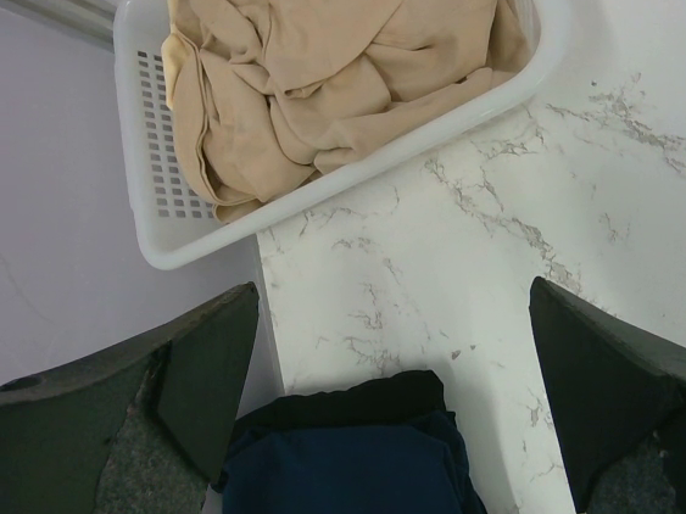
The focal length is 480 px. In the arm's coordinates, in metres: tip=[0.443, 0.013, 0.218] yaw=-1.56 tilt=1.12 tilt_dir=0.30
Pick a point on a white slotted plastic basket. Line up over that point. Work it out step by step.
White slotted plastic basket: pixel (177, 227)
Where the gripper would land: (549, 303)
Error right in the image ≈ -0.276 m
Error up in the image ≈ 0.066 m
Image right, in the arm's axes = (cos(yaw), sin(yaw)) = (cos(-1.56), sin(-1.56)) = (0.011, -1.000)
Image up, in the arm's axes = (-sin(yaw), cos(yaw)) = (1.000, 0.011)
Move = error right × image right + error up × image up = -0.276 × (0.011, -1.000) + 0.066 × (1.000, 0.011) = (0.063, 0.277) m
Target = tip + move = (0.443, 0.013) + (0.063, 0.277) = (0.506, 0.290) m
Distance to move = √(0.063² + 0.277²) = 0.284 m
Lined up already (within 0.02 m)? 0.284 ≥ 0.02, so no
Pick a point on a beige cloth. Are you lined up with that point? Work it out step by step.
Beige cloth: pixel (310, 50)
Where the gripper would land: (549, 303)
Error right in the image ≈ -0.142 m
Error up in the image ≈ 0.187 m
Image right, in the arm's axes = (cos(yaw), sin(yaw)) = (cos(-1.56), sin(-1.56)) = (0.011, -1.000)
Image up, in the arm's axes = (-sin(yaw), cos(yaw)) = (1.000, 0.011)
Move = error right × image right + error up × image up = -0.142 × (0.011, -1.000) + 0.187 × (1.000, 0.011) = (0.185, 0.144) m
Target = tip + move = (0.443, 0.013) + (0.185, 0.144) = (0.628, 0.157) m
Distance to move = √(0.185² + 0.144²) = 0.234 m
Lined up (within 0.02 m)? 0.234 ≥ 0.02, so no
